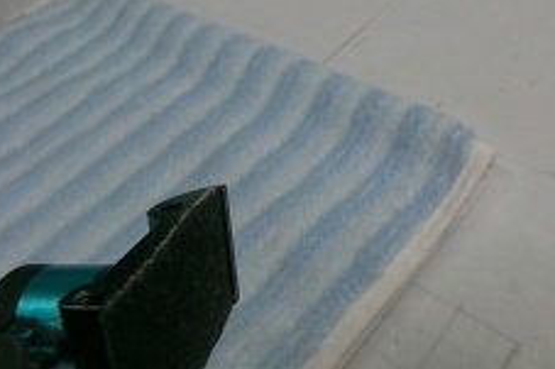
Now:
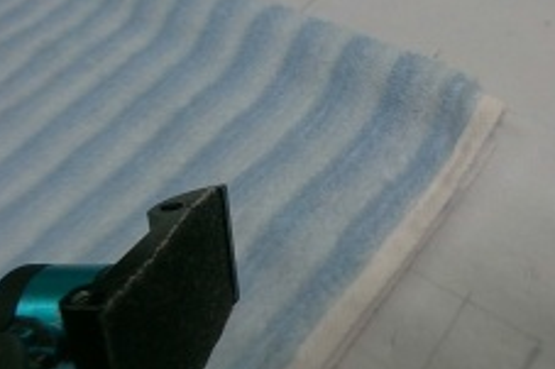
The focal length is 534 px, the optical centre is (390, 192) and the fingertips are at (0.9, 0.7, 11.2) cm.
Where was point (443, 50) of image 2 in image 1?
[444, 102]
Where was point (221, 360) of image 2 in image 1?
[257, 351]
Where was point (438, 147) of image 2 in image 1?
[440, 184]
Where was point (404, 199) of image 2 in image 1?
[411, 225]
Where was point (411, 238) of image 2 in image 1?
[416, 256]
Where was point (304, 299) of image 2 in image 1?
[326, 303]
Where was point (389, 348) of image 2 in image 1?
[394, 346]
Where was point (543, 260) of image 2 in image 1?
[523, 278]
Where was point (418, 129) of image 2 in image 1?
[424, 168]
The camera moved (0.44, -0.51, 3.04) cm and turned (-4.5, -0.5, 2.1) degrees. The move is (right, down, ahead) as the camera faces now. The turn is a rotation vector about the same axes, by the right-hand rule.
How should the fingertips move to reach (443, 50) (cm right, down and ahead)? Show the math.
Match in image 1: (444, 102)
Lens distortion: small
With the camera's turn undone = (444, 102) rotated by (4.5, 0.5, -2.1) degrees = (445, 56)
Parallax in y = 56 - 50 = 6 px, too small to triangulate
Depth: about 18.2 cm
Right of the camera = (x - centre x) * depth / focal length = (443 - 390) * 18.2 / 534 = 1.8 cm
Down from the camera = (y - centre y) * depth / focal length = (50 - 192) * 18.2 / 534 = -4.8 cm
From the fingertips = (right, down, depth) - fingertips = (1.8, -4.8, 18.2) - (0.9, 0.7, 11.2) = (0.9, -5.5, 7.0) cm
If I closed now, would that point be between the fingertips? no
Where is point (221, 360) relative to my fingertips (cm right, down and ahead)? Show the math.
Match in image 1: (257, 351)
Lens distortion: small
With the camera's turn undone = (257, 351) rotated by (4.5, 0.5, -2.1) degrees = (270, 311)
Parallax in x = 270 - 221 = 49 px
Pixels from centre = 270 - 390 = -120 px
Depth = (focal length * move right - pixels from centre * move ahead) / parallax = (534 * 0.44 - (-120) * 3.04) / 49 = (234.96 - (-364.8)) / 49 = 599.76 / 49 = 12.2 cm
Right of the camera = (x - centre x) * depth / focal length = (221 - 390) * 12.2 / 534 = -3.9 cm
Down from the camera = (y - centre y) * depth / focal length = (360 - 192) * 12.2 / 534 = 3.8 cm
From the fingertips = (right, down, depth) - fingertips = (-3.9, 3.8, 12.2) - (0.9, 0.7, 11.2) = (-4.8, 3.1, 1.0) cm
If I closed now, would that point be between the fingertips? no
